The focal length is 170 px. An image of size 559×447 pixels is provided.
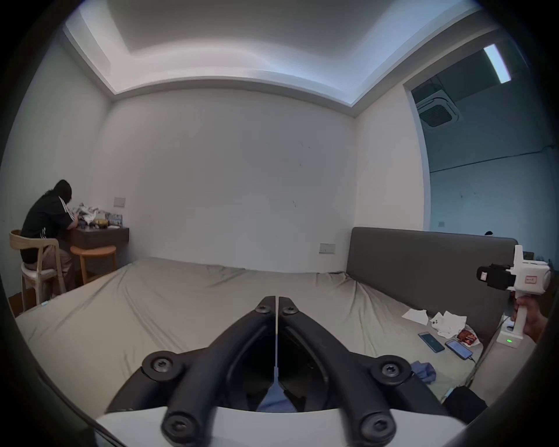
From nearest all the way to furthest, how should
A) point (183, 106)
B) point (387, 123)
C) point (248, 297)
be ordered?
point (248, 297) → point (387, 123) → point (183, 106)

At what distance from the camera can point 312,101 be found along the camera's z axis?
1511 mm

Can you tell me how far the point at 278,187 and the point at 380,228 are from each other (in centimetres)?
96.3

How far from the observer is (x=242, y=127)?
4.590ft

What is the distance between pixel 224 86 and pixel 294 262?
1997mm

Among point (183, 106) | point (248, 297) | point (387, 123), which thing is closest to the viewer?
point (248, 297)

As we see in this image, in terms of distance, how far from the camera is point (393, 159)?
1.11 m

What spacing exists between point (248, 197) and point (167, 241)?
2.831ft

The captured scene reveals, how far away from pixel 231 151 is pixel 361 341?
164.2 centimetres

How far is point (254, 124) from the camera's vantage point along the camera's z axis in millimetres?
1422

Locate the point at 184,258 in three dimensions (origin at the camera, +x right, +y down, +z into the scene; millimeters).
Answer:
(-865, 310, 1327)

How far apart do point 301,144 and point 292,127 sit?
0.21 m

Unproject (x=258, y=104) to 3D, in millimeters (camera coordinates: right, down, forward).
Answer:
(-224, -1241, 1422)

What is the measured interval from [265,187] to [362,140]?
1.20m

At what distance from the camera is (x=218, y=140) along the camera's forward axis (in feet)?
4.45

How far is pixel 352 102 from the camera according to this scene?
4.833 feet

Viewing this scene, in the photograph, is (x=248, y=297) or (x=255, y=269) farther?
(x=255, y=269)

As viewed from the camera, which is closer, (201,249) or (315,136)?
(201,249)

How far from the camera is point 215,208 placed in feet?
4.51

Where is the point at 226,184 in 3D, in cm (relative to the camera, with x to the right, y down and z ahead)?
(-46.9, -35.5, 138.9)

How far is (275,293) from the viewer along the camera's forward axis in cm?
101.0

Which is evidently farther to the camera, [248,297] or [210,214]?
[210,214]

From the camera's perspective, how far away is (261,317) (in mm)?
80
